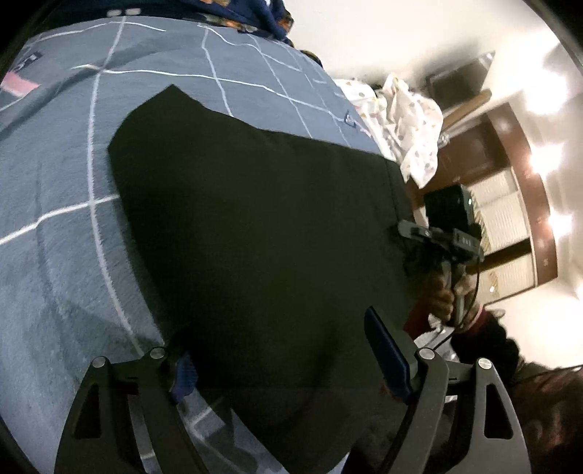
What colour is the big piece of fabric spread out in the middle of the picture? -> Black
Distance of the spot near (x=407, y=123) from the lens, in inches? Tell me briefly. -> Its depth is about 30.6 inches.
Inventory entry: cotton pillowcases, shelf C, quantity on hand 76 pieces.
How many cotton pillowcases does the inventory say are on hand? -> The inventory lists 76 pieces on hand.
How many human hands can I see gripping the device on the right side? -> There is one hand gripping the device.
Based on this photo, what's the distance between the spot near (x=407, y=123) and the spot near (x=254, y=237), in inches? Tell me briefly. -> Just about 38.9 inches.
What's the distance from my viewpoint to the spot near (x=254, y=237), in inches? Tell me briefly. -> About 5.1 inches.
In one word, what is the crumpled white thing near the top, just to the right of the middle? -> Cloth
